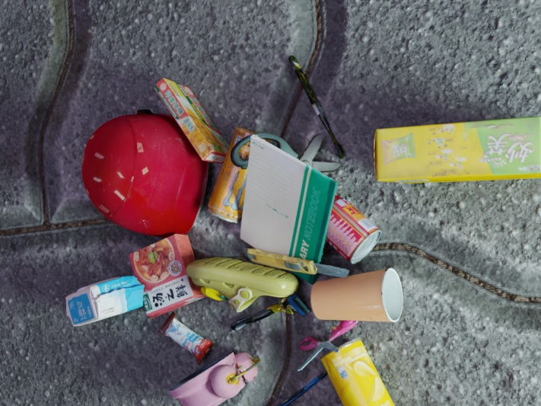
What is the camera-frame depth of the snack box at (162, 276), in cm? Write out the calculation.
Opposite edges: (158, 241), (179, 308)
Physical size across the line of sight ≈ 12.0 cm
Size in the image = √((179 - 158)² + (308 - 241)²) = 70 px
Focal length ≈ 700 px
Distance = focal length × physical size / size in the image = 700 × 12.0 / 70 = 120.0 cm
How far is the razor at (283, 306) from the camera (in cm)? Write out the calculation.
Opposite edges: (230, 325), (308, 307)
Physical size across the line of sight ≈ 12.9 cm
Size in the image = √((308 - 230)² + (325 - 307)²) = 80 px
Distance = focal length × physical size / size in the image = 700 × 12.9 / 80 = 112.9 cm
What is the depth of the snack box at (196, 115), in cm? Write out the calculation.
Opposite edges: (162, 78), (221, 163)
Physical size across the line of sight ≈ 16.9 cm
Size in the image = √((221 - 162)² + (163 - 78)²) = 103 px
Distance = focal length × physical size / size in the image = 700 × 16.9 / 103 = 114.9 cm
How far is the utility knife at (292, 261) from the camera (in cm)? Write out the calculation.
Opposite edges: (247, 254), (347, 276)
Physical size across the line of sight ≈ 15.9 cm
Size in the image = √((347 - 247)² + (276 - 254)²) = 102 px
Distance = focal length × physical size / size in the image = 700 × 15.9 / 102 = 109.1 cm
